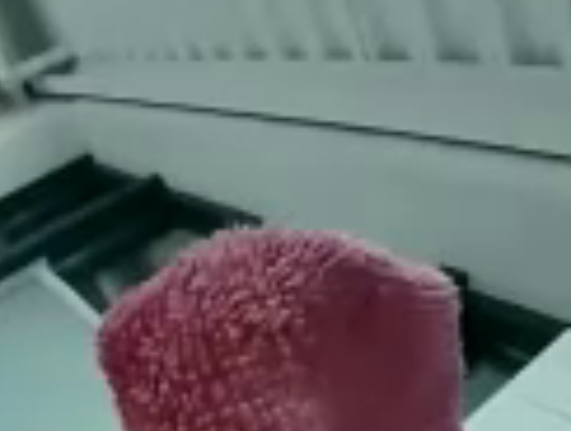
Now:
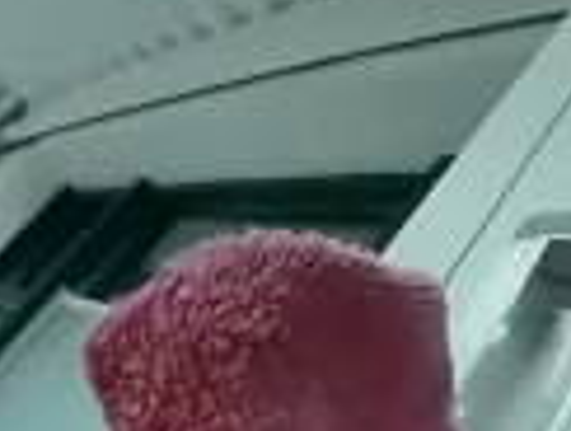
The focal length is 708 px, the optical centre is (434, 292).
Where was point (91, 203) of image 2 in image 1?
[104, 180]
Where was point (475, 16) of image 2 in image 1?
[518, 135]
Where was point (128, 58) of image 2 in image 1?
[181, 52]
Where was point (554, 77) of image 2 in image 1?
out of view
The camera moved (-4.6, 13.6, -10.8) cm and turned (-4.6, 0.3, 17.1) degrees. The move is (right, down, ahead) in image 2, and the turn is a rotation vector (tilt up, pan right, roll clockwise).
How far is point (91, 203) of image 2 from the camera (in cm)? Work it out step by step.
Same point in image 1: (104, 180)
Lens distortion: too large to triangulate
Depth by eye ~ 328.0 cm
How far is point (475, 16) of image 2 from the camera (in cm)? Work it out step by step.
Same point in image 1: (518, 135)
Lens distortion: too large to triangulate
Depth by eye ~ 141.7 cm
